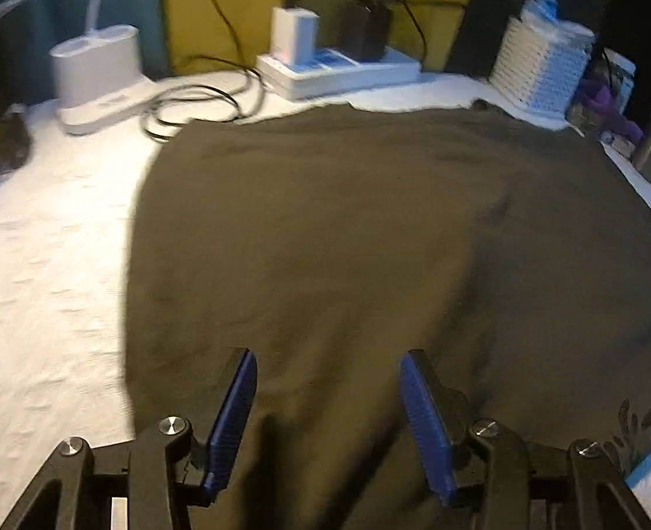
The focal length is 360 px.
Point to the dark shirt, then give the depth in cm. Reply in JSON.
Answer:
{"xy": [390, 255], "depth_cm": 19.1}

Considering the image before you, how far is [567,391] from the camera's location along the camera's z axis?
0.161 m

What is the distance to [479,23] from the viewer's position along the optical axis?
1.194 ft

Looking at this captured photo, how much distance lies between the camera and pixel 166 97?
0.300m

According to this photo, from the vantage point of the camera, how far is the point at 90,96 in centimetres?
26.6

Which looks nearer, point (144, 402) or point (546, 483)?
point (546, 483)

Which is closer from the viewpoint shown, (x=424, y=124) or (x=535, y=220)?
(x=535, y=220)

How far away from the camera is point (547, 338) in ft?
0.593

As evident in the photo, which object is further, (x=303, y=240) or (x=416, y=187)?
(x=416, y=187)

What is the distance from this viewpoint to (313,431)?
0.135 m

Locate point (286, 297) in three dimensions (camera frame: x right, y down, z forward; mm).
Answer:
(-19, 16, 176)

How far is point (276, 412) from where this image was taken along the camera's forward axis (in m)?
0.140

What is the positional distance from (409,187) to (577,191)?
19.3 cm

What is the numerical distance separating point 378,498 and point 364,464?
0.052ft

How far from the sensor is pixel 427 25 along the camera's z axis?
0.360 meters

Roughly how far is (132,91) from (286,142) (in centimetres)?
18.8

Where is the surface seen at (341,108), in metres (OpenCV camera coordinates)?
(0.014, -0.137, 0.292)

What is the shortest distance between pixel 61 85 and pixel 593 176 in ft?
1.815
